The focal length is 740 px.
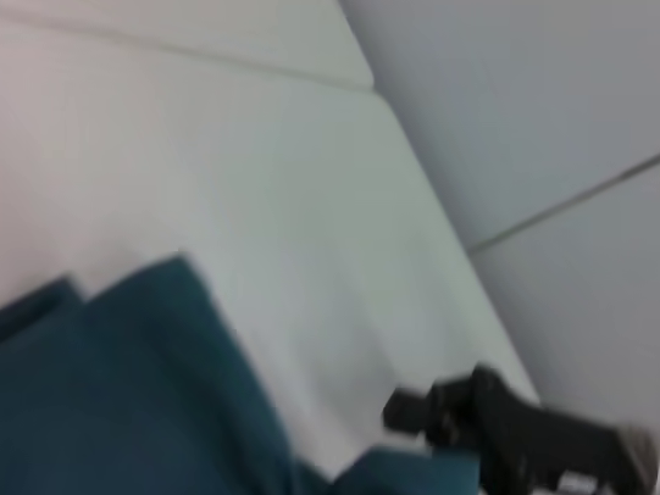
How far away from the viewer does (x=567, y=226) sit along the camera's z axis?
2.428 ft

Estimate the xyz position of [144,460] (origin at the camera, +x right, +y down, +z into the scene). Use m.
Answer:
(-0.081, 0.093, 0.332)

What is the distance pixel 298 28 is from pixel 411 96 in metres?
0.167

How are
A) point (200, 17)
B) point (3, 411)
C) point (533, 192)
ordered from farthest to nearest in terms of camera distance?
1. point (533, 192)
2. point (200, 17)
3. point (3, 411)

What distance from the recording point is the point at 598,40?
70.3cm

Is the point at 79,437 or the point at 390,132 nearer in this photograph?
the point at 79,437

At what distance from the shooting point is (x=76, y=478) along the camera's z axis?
0.996ft

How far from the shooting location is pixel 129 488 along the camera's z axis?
32.0 centimetres

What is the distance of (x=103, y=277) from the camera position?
1.223 ft

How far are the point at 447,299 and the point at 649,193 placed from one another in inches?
8.60

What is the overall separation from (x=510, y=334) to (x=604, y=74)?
0.277m

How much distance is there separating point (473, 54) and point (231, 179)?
14.85 inches

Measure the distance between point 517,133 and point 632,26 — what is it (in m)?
0.143

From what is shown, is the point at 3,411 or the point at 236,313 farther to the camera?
the point at 236,313

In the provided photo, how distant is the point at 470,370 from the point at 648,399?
0.205 meters

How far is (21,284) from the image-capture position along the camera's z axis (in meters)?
0.334

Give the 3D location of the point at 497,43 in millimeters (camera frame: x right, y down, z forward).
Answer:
(170, -208, 752)

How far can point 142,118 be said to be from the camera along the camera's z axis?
0.453 m

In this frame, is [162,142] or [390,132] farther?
[390,132]

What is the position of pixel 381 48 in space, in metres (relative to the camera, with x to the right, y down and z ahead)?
(0.056, -0.220, 0.816)

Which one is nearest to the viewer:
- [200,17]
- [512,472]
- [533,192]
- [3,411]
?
[3,411]

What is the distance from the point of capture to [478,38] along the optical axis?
0.760 m

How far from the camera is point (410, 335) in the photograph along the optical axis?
1.943 ft
